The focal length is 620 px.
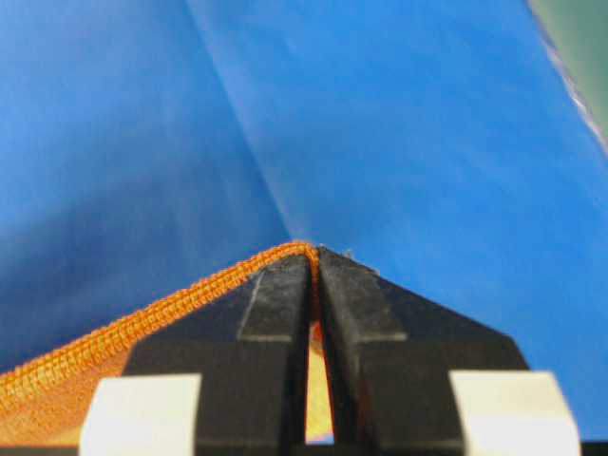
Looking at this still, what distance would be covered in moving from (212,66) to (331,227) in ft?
0.325

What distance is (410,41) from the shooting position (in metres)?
0.320

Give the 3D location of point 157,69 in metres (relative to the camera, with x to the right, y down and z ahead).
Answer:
(-0.070, -0.082, 0.302)

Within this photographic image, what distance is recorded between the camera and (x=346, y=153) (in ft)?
0.991

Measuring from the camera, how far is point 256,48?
308 millimetres

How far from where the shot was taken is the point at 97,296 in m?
0.274

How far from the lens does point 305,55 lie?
0.311 meters

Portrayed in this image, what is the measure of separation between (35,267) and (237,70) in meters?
0.132

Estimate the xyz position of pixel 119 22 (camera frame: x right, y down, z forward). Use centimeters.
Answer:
(-8.9, -10.5, 30.3)

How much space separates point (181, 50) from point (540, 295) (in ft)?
0.685

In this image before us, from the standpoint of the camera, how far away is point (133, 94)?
0.298 meters

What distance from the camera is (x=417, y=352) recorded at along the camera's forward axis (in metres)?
0.082

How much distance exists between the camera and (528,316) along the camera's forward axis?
0.285m

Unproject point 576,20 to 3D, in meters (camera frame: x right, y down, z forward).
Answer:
(0.145, -0.114, 0.323)

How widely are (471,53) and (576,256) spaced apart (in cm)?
11.6

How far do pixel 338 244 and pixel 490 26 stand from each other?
145 mm

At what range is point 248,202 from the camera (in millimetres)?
292

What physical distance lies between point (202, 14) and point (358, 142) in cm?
10.1
